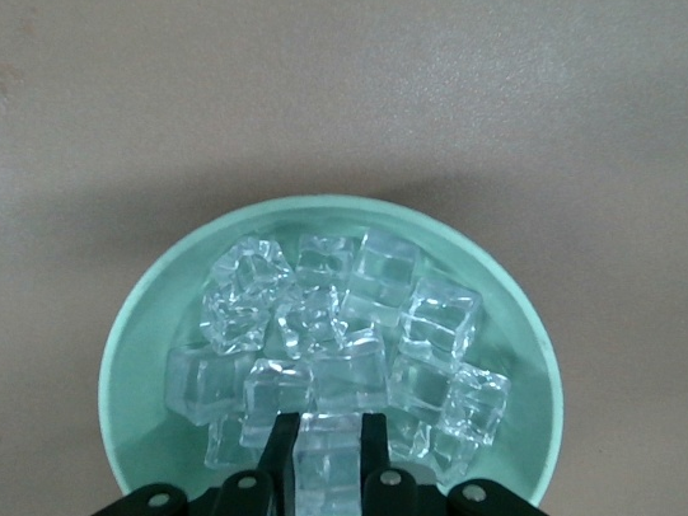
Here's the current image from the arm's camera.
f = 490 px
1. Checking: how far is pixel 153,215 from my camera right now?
The depth is 18.8 cm.
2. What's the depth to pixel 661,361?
The depth is 18.8 cm.
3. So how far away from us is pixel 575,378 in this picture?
I'd say 19.1 cm.
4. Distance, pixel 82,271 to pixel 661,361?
Best guess: 23.0 cm.
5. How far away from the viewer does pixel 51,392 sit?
About 20.8 cm from the camera.
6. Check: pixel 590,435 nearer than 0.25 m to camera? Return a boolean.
true
